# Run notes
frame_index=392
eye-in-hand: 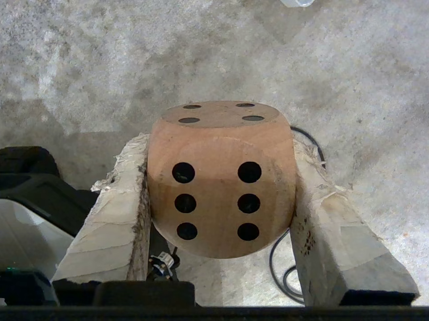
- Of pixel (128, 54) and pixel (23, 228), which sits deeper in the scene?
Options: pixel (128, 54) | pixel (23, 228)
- pixel (128, 54)
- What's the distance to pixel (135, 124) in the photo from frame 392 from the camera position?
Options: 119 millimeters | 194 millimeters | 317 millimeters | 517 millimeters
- 517 millimeters
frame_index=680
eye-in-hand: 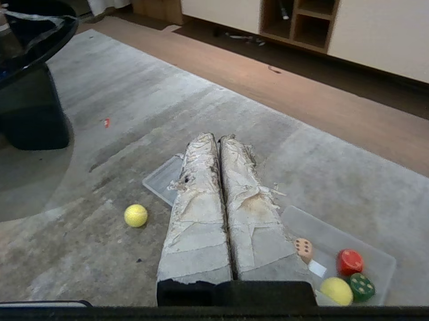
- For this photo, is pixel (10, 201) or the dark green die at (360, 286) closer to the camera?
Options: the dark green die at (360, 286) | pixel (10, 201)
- the dark green die at (360, 286)
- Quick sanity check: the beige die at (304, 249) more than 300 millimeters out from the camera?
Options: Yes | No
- Yes
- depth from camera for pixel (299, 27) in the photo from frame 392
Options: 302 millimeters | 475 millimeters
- 475 millimeters
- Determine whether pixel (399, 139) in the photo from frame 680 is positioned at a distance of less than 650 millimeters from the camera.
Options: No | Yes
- No
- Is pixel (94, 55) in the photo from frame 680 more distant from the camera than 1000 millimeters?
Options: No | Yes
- Yes
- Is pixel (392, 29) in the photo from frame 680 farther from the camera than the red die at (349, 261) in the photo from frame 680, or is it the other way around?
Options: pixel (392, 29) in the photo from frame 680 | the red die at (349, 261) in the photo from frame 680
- pixel (392, 29) in the photo from frame 680
